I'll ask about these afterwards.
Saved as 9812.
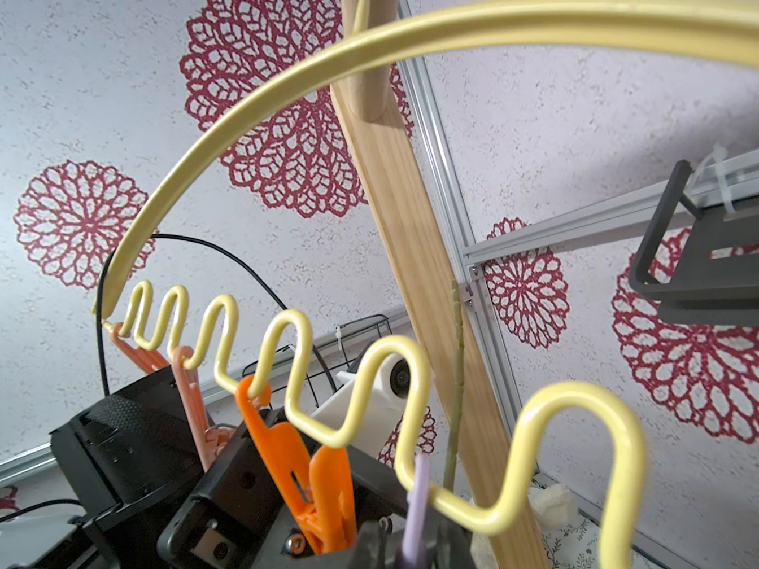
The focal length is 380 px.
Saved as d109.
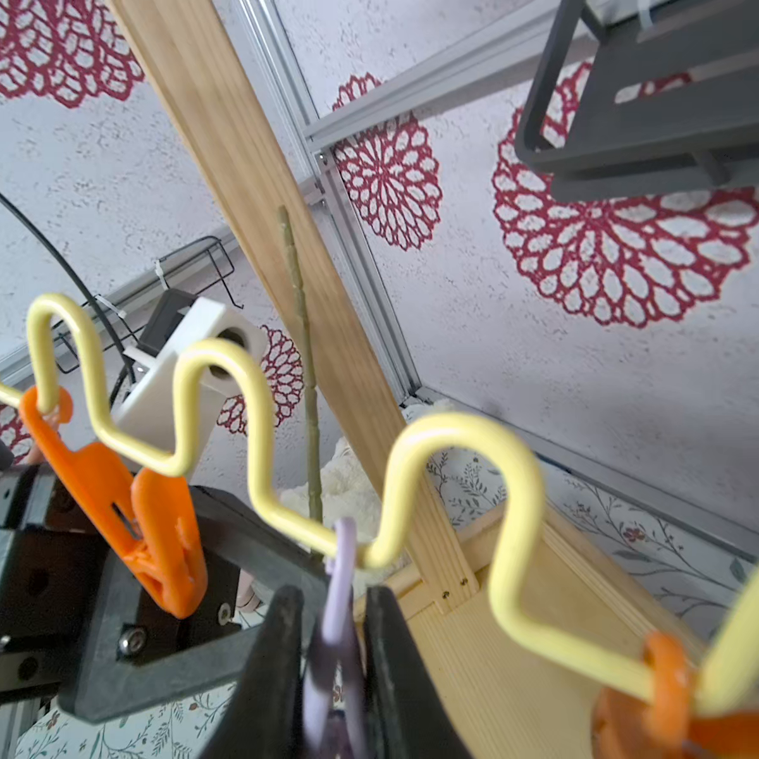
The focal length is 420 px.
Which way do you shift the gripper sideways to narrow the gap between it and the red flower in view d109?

right

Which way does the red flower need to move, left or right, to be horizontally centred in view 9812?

left

